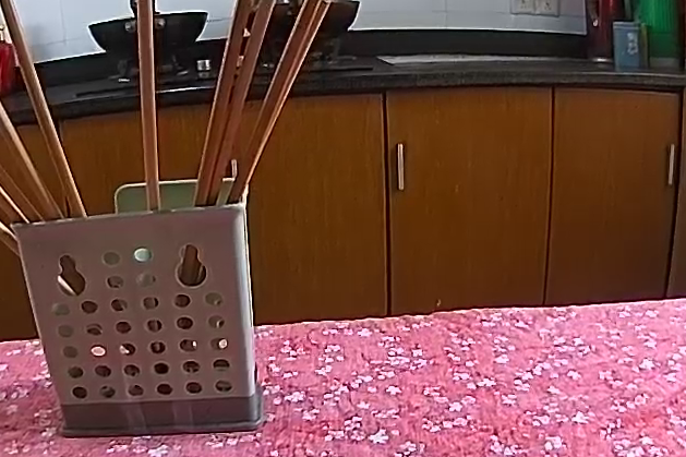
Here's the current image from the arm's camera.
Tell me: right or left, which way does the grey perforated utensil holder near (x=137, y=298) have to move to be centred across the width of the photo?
right
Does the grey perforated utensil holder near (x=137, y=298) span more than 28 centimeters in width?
nope
